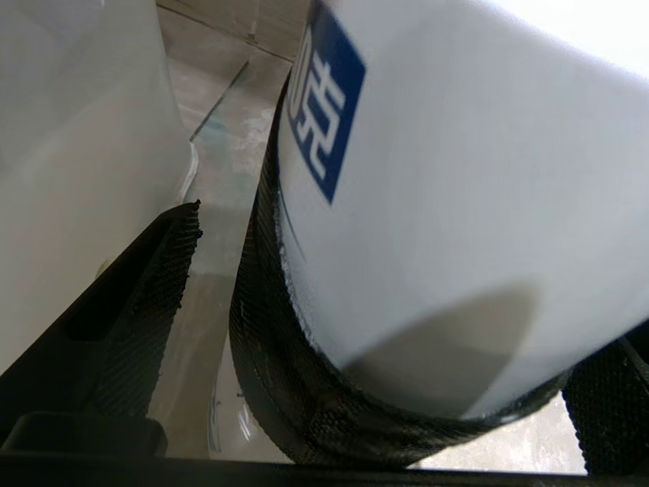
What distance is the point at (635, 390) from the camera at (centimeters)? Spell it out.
eight centimetres

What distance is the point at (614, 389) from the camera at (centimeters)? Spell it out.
eight centimetres

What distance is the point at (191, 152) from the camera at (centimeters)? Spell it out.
thirty-two centimetres

